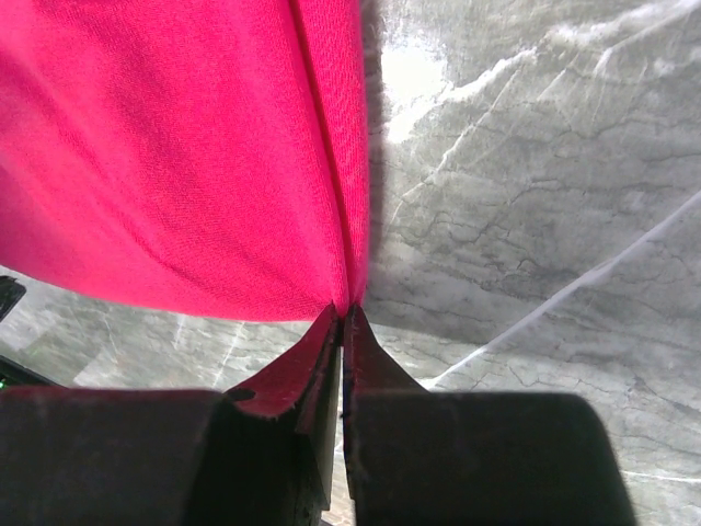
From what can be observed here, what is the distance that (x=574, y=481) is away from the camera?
2.9 cm

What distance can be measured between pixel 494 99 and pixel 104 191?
4.64 inches

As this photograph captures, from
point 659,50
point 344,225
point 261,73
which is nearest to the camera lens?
point 659,50

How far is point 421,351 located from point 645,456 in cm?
8.0

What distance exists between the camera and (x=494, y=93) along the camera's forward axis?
0.286 feet

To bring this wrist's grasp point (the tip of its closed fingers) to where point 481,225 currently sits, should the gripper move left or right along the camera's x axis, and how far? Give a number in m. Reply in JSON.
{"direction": "right", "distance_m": 0.036}

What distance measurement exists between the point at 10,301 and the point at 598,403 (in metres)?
0.244

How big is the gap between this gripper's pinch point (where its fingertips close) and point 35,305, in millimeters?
265

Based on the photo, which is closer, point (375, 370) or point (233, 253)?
point (375, 370)

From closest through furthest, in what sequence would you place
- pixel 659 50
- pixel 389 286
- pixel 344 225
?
pixel 659 50 → pixel 344 225 → pixel 389 286

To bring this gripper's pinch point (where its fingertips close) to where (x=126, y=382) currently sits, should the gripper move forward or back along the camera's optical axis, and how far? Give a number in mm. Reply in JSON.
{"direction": "forward", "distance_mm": 180}

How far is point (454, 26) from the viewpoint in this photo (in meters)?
0.082

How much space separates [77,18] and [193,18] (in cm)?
3.1

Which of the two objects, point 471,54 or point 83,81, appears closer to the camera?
point 471,54

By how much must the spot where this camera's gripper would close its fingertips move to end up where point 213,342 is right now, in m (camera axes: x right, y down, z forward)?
(-0.069, 0.023, 0.068)

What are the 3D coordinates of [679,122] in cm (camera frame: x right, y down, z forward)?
(5.8, -2.5, 7.7)

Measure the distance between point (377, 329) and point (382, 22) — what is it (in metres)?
0.099

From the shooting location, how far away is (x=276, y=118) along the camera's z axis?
0.101m

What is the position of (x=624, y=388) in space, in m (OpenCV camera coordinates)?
(0.078, 0.037, 0.124)

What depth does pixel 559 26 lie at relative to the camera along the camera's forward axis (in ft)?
0.248

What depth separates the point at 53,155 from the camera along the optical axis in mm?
131

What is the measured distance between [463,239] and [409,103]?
38mm

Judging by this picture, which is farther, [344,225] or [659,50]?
[344,225]

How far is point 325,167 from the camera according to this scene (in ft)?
0.348

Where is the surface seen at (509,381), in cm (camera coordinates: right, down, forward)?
(5.0, 4.0, 14.3)

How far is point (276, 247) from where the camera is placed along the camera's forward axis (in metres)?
0.131

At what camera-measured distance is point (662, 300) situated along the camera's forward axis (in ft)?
0.333
